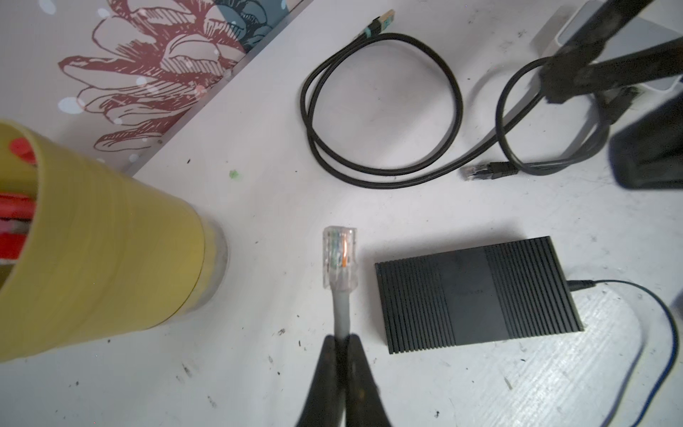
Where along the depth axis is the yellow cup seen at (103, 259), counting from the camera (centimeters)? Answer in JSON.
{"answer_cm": 12.9}
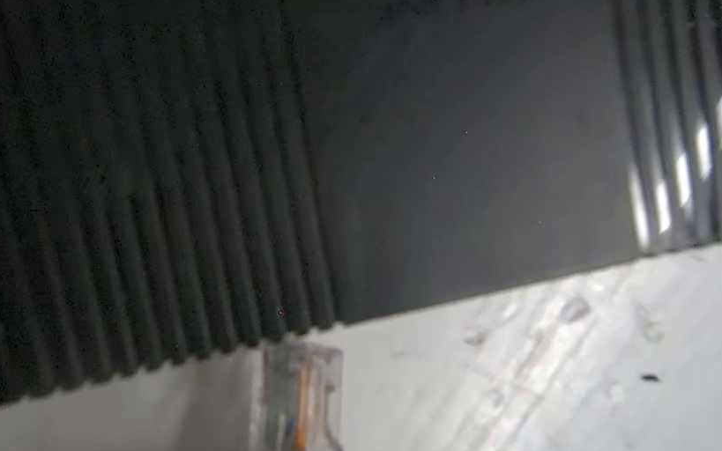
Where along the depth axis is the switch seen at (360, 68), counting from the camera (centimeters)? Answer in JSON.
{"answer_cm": 6.9}
